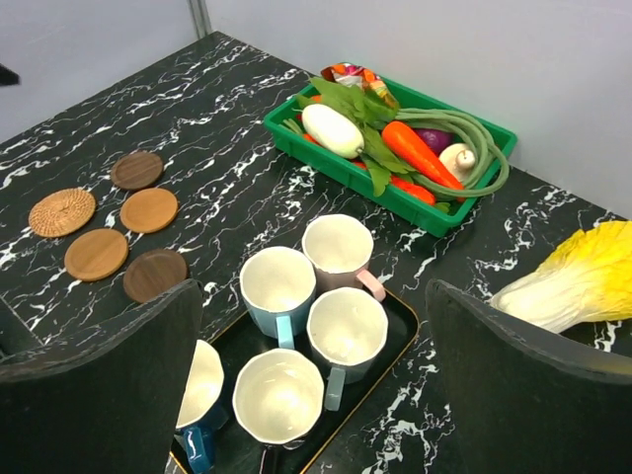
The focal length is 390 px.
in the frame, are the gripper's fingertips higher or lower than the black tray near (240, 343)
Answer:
higher
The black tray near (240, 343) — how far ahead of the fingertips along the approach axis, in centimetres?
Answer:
13.7
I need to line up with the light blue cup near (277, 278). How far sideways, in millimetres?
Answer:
46 left
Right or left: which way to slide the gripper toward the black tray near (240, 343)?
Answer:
left
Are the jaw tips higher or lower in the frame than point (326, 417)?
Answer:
higher
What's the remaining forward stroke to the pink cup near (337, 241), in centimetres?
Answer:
22.4
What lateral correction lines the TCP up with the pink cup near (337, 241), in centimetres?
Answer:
2.4 right
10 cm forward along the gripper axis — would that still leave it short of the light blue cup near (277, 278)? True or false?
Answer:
true
